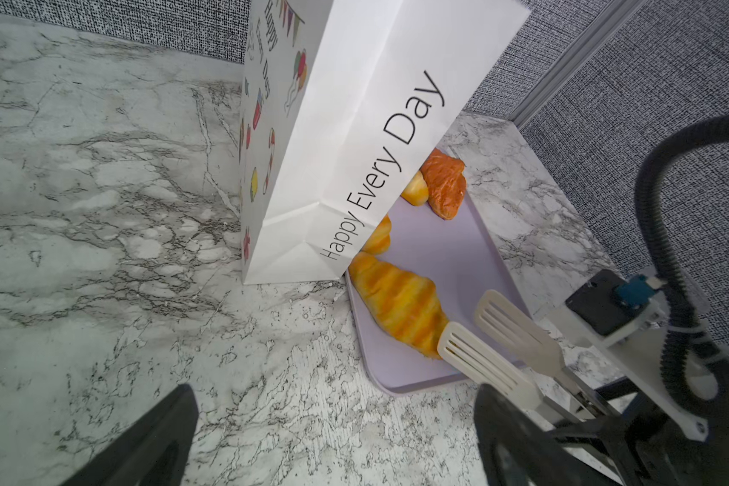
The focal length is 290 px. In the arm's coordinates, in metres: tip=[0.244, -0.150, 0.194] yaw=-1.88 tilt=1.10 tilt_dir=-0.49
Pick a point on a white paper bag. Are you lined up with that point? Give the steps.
White paper bag: at (373, 54)
Spot straight below the gripper: (254, 431)
Offset right in the image ~ 0.004 m
Offset up in the image ~ 0.131 m
Image right, in the arm's axes = (cos(yaw), sin(yaw)) = (cos(-1.88), sin(-1.88)) = (-0.304, -0.953)
Image up, in the arm's axes = (-sin(yaw), cos(yaw)) = (0.953, -0.304)
Move = offset right * image right + offset up * image up = 0.004 * (-0.304, -0.953) + 0.131 * (0.953, -0.304) = (0.124, -0.044) m
Target = tip + move = (0.244, -0.150) + (0.124, -0.044) = (0.368, -0.194) m
Length of the move = sqrt(0.124**2 + (-0.044)**2) = 0.132 m
Lined up (within 0.02 m)? 0.132 >= 0.02, so no
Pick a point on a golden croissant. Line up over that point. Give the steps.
Golden croissant: at (398, 293)
Spot straight below the gripper: (254, 431)
Offset right in the image ~ 0.125 m
Offset up in the image ~ 0.112 m
Image right, in the arm's axes = (cos(yaw), sin(yaw)) = (cos(-1.88), sin(-1.88)) = (-0.304, -0.953)
Image up, in the arm's axes = (-sin(yaw), cos(yaw)) = (0.953, -0.304)
Move = offset right * image right + offset up * image up = 0.125 * (-0.304, -0.953) + 0.112 * (0.953, -0.304) = (0.069, -0.153) m
Target = tip + move = (0.244, -0.150) + (0.069, -0.153) = (0.313, -0.303) m
Length of the move = sqrt(0.069**2 + (-0.153)**2) = 0.168 m
Lined up before the move (within 0.02 m)? 0.168 >= 0.02, so no
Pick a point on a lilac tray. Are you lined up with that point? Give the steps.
Lilac tray: at (449, 251)
Spot straight below the gripper: (254, 431)
Offset right in the image ~ 0.252 m
Offset up in the image ~ 0.212 m
Image right, in the arm's axes = (cos(yaw), sin(yaw)) = (cos(-1.88), sin(-1.88)) = (-0.304, -0.953)
Image up, in the arm's axes = (-sin(yaw), cos(yaw)) = (0.953, -0.304)
Move = offset right * image right + offset up * image up = 0.252 * (-0.304, -0.953) + 0.212 * (0.953, -0.304) = (0.125, -0.305) m
Target = tip + move = (0.244, -0.150) + (0.125, -0.305) = (0.369, -0.455) m
Length of the move = sqrt(0.125**2 + (-0.305)**2) = 0.330 m
Lined up (within 0.02 m)? 0.330 >= 0.02, so no
